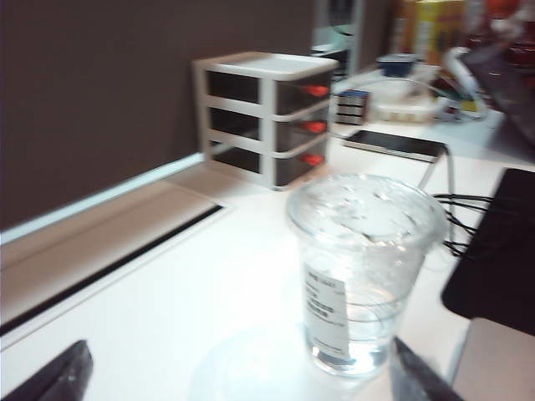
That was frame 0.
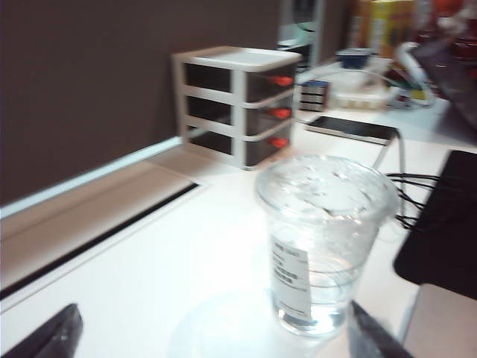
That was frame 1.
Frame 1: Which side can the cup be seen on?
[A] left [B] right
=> [B] right
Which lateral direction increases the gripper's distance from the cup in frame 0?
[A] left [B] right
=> [A] left
